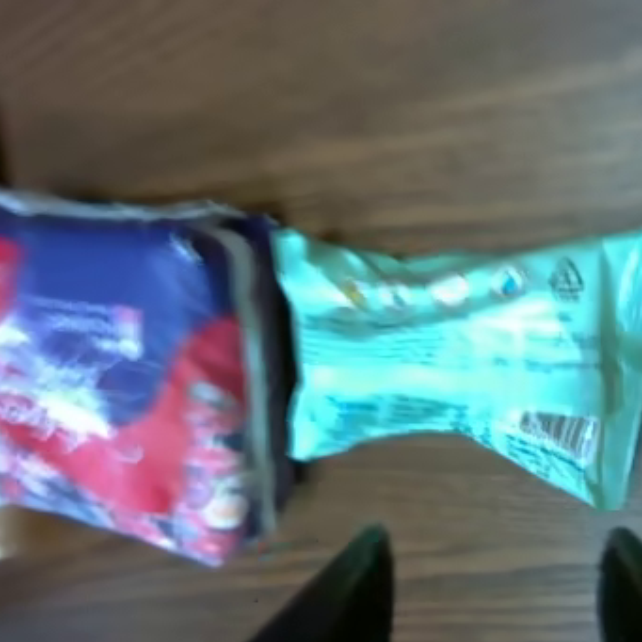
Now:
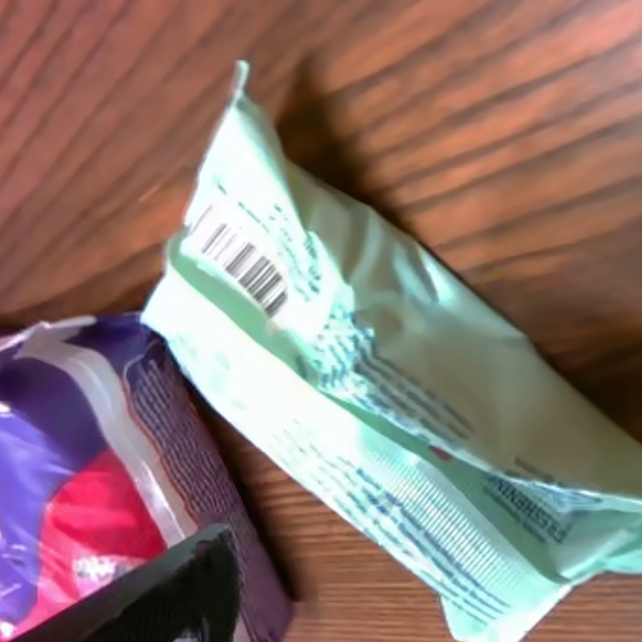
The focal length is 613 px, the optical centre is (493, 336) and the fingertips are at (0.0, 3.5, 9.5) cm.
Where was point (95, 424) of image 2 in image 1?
[230, 292]
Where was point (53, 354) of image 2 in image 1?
[214, 232]
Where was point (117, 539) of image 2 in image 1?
[227, 378]
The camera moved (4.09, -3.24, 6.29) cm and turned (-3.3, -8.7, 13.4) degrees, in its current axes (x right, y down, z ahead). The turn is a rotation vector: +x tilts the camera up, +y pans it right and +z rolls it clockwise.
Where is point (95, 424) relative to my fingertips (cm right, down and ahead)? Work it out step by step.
Same point in image 1: (230, 292)
Lens distortion: small
With the camera's turn undone = (230, 292) rotated by (3.3, 8.7, -13.4) degrees = (326, 309)
Shift in x = 326 - 95 = 231 px
Pixels from centre = 326 - 493 = -167 px
Depth = (focal length * move right - pixels from centre * move ahead) / shift = (613 * 4.09 - (-167) * 6.29) / 231 = (2507.17 - (-1050.43)) / 231 = 3557.6 / 231 = 15.4 cm
Right of the camera = (x - centre x) * depth / focal length = (95 - 493) * 15.4 / 613 = -10.0 cm
Down from the camera = (y - centre y) * depth / focal length = (424 - 336) * 15.4 / 613 = 2.2 cm
Offset = (right, down, depth) - fingertips = (-10.0, 2.2, 15.4) - (0.0, 3.5, 9.5) = (-10.0, -1.3, 5.9) cm
Would the fingertips close on that exact spot? no
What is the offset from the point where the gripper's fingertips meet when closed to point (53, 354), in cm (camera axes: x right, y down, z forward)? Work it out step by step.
Same point in image 1: (214, 232)
Lens distortion: small
With the camera's turn undone = (214, 232) rotated by (3.3, 8.7, -13.4) degrees = (298, 257)
Shift in x = 298 - 53 = 245 px
Pixels from centre = 298 - 493 = -195 px
Depth = (focal length * move right - pixels from centre * move ahead) / shift = (613 * 4.09 - (-195) * 6.29) / 245 = (2507.17 - (-1226.55)) / 245 = 3733.72 / 245 = 15.2 cm
Right of the camera = (x - centre x) * depth / focal length = (53 - 493) * 15.2 / 613 = -10.9 cm
Down from the camera = (y - centre y) * depth / focal length = (354 - 336) * 15.2 / 613 = 0.4 cm
Offset = (right, down, depth) - fingertips = (-10.9, 0.4, 15.2) - (0.0, 3.5, 9.5) = (-10.9, -3.1, 5.7) cm
Would the fingertips close on that exact spot? no
